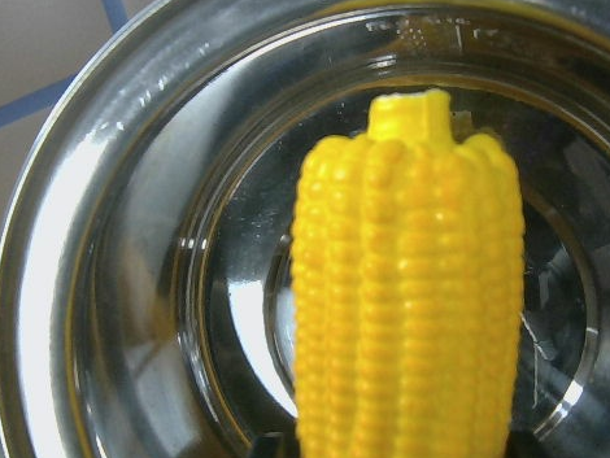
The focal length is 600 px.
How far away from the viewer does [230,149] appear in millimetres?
219

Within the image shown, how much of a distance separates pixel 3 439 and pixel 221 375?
0.291ft

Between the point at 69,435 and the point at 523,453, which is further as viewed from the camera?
the point at 69,435

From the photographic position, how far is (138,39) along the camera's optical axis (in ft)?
0.555

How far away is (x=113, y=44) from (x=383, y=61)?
0.271 feet

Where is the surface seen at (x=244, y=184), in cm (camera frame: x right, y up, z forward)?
(-2.3, 1.7, 23.6)

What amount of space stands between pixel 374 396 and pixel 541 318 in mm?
125

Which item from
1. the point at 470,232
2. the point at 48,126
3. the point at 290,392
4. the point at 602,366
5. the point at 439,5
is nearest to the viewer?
the point at 470,232

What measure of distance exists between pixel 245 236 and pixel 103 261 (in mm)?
65

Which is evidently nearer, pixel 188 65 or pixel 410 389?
pixel 410 389

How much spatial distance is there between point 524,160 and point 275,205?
97 mm

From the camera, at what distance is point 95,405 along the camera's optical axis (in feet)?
0.651

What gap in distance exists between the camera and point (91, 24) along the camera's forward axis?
0.309m

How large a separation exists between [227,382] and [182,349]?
2.6cm

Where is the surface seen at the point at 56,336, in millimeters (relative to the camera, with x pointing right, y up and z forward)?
(-75, -33, 188)

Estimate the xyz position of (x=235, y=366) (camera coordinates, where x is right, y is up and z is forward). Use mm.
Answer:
(-29, -58, 256)

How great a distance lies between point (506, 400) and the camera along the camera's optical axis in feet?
0.464

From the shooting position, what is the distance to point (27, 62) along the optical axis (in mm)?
321

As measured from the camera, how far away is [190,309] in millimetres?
246

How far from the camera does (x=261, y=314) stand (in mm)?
256

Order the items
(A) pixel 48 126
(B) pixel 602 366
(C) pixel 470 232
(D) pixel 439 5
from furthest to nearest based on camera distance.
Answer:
(B) pixel 602 366, (A) pixel 48 126, (D) pixel 439 5, (C) pixel 470 232

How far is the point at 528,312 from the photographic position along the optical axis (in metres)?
0.232

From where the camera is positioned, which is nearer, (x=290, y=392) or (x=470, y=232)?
(x=470, y=232)
